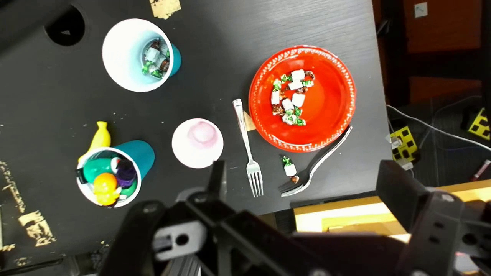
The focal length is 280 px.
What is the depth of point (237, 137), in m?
0.534
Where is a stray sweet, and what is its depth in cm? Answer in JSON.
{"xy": [290, 170], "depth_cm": 54.6}
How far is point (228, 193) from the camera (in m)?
0.563
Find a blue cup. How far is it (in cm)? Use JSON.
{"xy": [122, 55], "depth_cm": 42.2}
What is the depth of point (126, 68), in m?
0.431
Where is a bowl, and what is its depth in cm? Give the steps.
Location: (331, 94)
Edges: (248, 99), (355, 99)
Span in pixels = 355 - 248 = 107 px
True span ≈ 17.7 cm
Depth = focal length × true span / span in pixels = 280 × 17.7 / 107 = 46.3 cm
